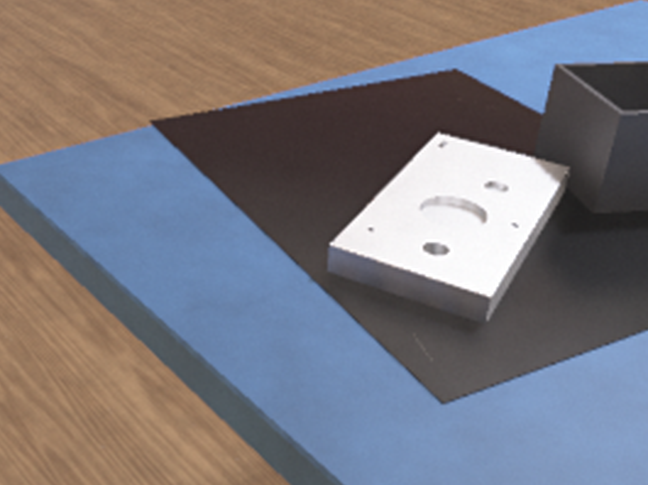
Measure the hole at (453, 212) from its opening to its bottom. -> 0.006m.
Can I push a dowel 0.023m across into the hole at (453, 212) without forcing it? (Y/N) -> Y.
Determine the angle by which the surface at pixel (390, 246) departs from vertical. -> 90°.
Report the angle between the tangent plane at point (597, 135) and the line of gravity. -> 0°.
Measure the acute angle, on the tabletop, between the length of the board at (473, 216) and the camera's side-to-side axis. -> 65°.
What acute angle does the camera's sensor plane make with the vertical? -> 31°.
